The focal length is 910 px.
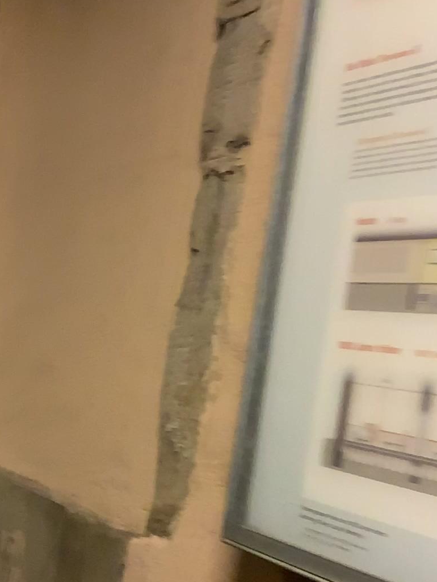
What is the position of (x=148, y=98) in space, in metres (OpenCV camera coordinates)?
(-0.15, -0.40, 1.91)

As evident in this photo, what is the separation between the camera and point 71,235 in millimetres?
2097

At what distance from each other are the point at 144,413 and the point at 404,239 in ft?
2.39

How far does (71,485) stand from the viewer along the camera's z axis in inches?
74.6

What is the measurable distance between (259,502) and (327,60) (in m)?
0.62

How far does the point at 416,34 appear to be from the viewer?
1.17 meters

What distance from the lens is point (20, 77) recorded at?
247cm

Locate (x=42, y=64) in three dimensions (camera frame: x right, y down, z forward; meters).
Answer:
(-0.46, -0.59, 2.37)

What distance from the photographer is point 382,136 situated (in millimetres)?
1187

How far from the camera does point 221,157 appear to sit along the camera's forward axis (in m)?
1.59

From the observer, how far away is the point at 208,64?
1.71 meters

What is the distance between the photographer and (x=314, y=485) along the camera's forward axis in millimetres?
1168

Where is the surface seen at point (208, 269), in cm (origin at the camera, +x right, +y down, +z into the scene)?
(-2, -4, 157)

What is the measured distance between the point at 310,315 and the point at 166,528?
0.51m

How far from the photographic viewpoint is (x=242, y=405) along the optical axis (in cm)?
135
